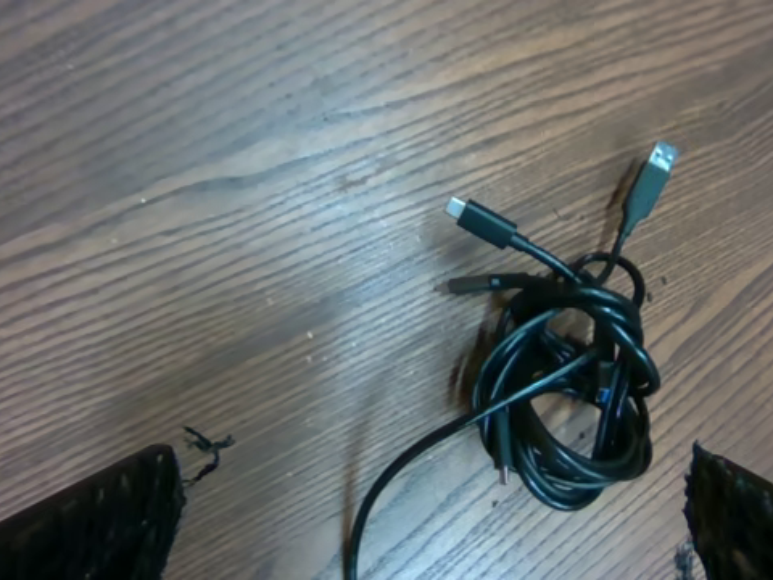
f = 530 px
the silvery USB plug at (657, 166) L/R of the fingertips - right
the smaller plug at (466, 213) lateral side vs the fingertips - right
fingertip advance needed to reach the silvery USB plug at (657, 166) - 181 mm
